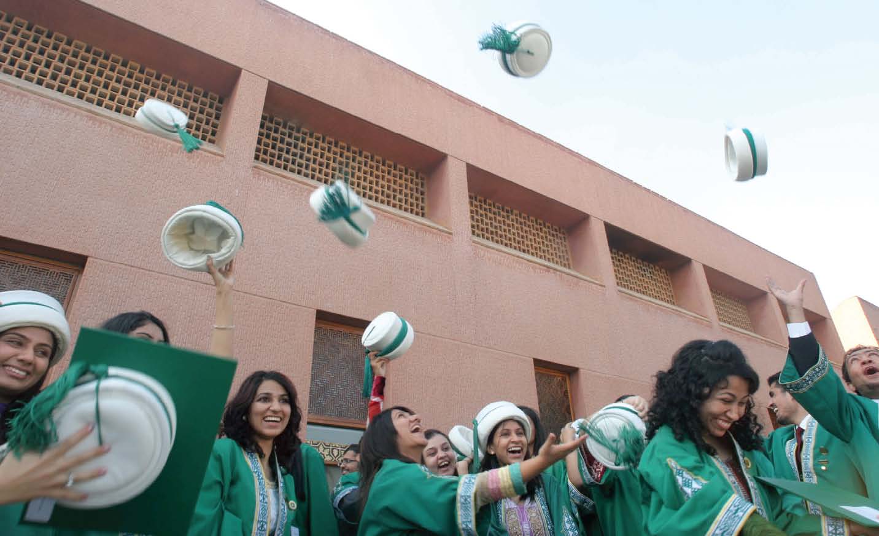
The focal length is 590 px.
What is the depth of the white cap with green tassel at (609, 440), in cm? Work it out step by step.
Edge pixels: (599, 409), (634, 468)
Actual size ≈ 27.6 cm
Size in the image = √((634 - 599)² + (468 - 409)²) = 69 px
Depth = focal length × actual size / size in the image = 590 × 27.6 / 69 = 236.0 cm
